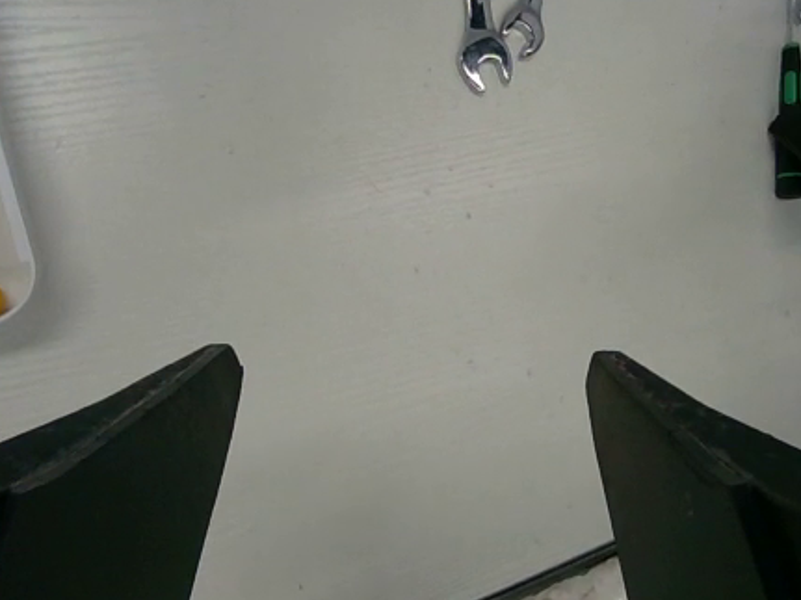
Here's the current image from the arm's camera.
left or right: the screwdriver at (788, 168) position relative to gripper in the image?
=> Right.
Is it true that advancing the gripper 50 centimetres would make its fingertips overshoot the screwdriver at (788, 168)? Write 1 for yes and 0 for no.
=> 1
